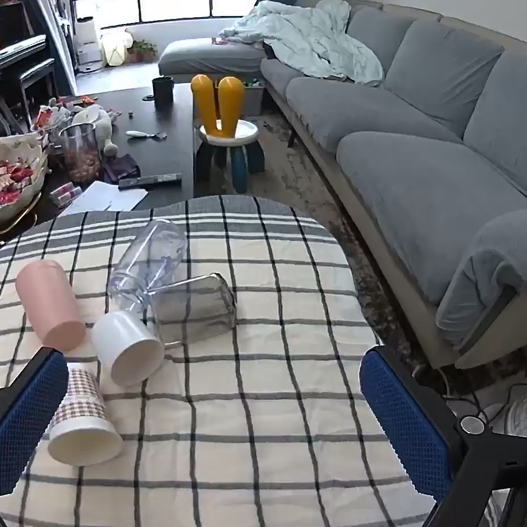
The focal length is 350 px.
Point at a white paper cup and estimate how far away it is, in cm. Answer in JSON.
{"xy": [130, 352], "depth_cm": 34.3}
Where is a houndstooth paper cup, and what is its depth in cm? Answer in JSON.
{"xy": [82, 435], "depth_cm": 27.8}
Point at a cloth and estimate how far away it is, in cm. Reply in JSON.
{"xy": [309, 39], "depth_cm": 194.9}
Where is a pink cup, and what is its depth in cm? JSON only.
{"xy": [44, 290], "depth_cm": 39.7}
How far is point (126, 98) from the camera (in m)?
1.48
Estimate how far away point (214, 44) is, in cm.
240.7
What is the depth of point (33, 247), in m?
0.56
